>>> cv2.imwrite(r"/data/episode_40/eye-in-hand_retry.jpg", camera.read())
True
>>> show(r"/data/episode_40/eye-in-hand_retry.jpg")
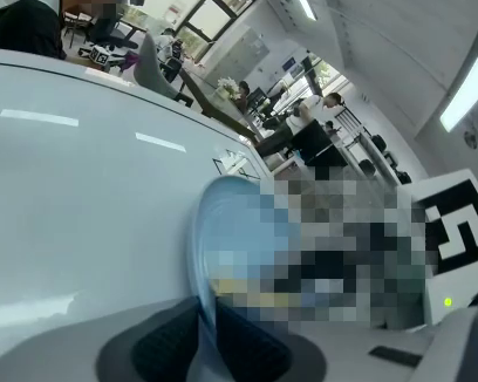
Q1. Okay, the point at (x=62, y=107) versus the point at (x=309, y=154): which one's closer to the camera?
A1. The point at (x=62, y=107)

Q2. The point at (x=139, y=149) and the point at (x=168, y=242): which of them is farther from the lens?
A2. The point at (x=139, y=149)

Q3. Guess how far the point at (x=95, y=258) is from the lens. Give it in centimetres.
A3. 8.6 cm

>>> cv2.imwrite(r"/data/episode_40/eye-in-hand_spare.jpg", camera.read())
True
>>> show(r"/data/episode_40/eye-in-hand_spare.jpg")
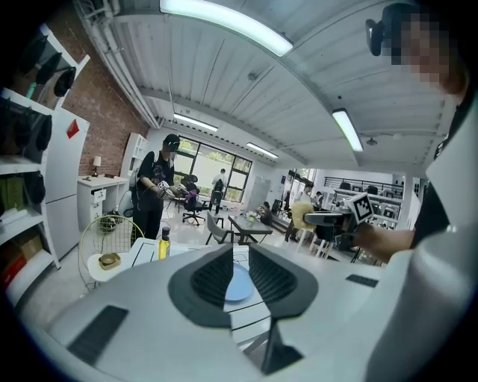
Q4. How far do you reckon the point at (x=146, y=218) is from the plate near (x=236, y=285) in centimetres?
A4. 116.0 cm

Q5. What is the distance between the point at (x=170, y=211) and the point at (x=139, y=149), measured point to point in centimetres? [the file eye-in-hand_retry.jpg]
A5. 8.4 cm

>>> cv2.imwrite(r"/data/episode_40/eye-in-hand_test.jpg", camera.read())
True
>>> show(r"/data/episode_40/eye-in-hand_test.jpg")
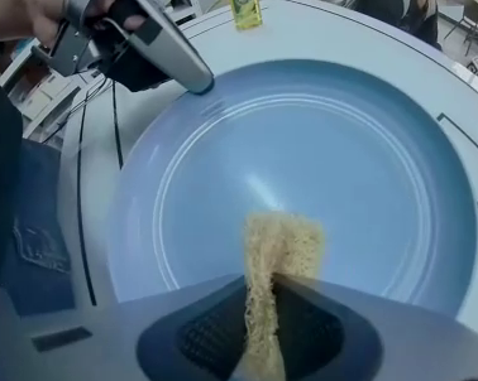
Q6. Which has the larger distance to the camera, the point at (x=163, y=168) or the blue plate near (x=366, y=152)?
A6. The point at (x=163, y=168)

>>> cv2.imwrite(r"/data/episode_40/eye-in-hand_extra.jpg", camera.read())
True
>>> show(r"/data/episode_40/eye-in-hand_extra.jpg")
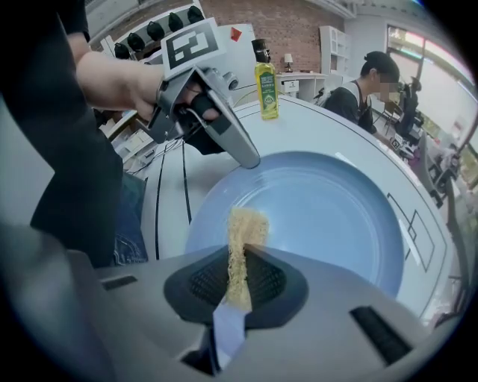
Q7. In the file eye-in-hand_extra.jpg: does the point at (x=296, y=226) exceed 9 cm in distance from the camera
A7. Yes

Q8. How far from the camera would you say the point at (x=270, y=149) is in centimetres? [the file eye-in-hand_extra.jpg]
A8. 22.0 cm

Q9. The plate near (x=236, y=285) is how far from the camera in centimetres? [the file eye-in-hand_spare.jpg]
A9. 45.3 cm

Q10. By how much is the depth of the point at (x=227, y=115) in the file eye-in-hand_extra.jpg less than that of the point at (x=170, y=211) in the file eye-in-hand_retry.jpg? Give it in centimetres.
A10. 5.8 cm

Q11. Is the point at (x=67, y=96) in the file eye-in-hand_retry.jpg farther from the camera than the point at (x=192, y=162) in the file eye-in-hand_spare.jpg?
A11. No

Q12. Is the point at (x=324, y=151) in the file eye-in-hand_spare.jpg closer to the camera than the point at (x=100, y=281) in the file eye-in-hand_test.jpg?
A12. No

